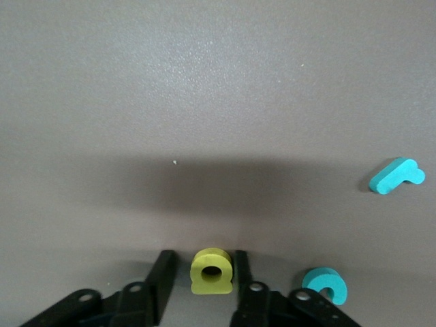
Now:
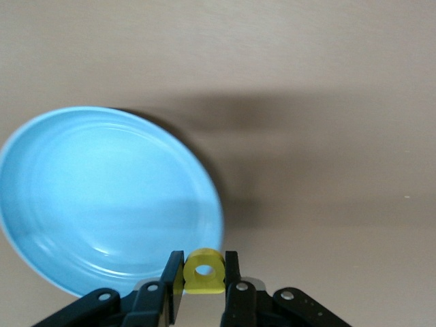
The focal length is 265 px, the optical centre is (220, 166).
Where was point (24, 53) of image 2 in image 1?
out of view
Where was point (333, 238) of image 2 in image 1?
[62, 225]
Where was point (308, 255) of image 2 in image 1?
[24, 255]
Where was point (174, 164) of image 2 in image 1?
out of view
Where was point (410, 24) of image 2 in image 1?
out of view
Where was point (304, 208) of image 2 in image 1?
[8, 164]
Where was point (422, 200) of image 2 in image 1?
[196, 173]
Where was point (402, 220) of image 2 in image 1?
[170, 205]
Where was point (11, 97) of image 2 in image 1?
out of view
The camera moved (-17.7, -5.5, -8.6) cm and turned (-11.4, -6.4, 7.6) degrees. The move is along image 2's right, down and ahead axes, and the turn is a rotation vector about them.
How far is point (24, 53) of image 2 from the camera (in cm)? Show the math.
Same point in image 1: out of view, so can't triangulate
Depth by eye ≈ 20.6 cm
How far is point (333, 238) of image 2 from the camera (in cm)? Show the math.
Same point in image 1: (62, 225)
Lens distortion: small
Corrected for the turn = (62, 225) rotated by (11.4, 6.4, -7.6) degrees = (109, 186)
Parallax in x = 109 - 333 = -224 px
Pixels from centre = 109 - 220 = -111 px
Depth = (focal length * move right - pixels from centre * move ahead) / parallax = (265 * (-17.7) - (-111) * (-8.6)) / (-224) = (-4690.5 - 954.6) / (-224) = -5645.1 / (-224) = 25.2 cm
